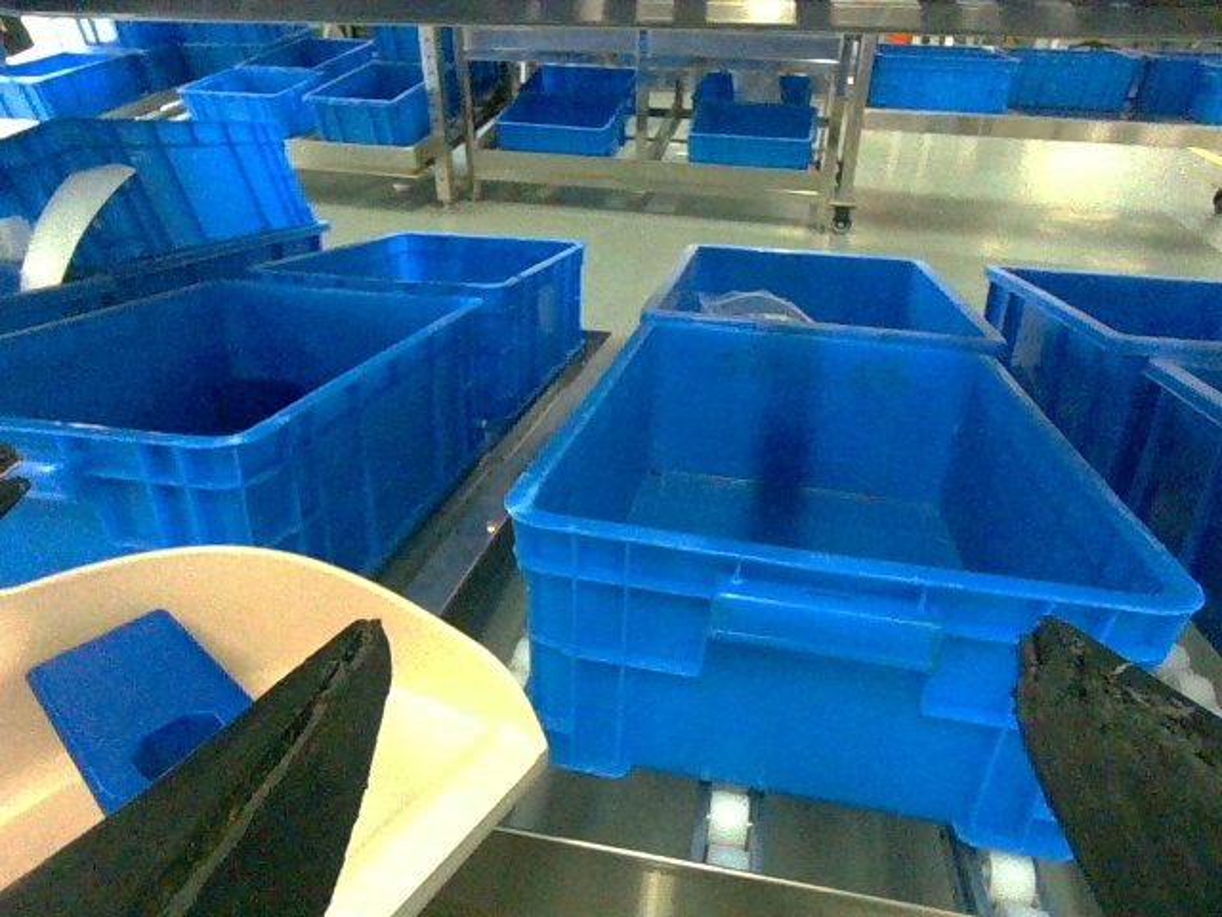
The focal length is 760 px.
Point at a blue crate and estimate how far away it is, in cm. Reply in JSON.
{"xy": [770, 516], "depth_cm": 74.1}
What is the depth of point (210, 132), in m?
1.047
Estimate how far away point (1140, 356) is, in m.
0.703
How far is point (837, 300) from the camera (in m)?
1.103
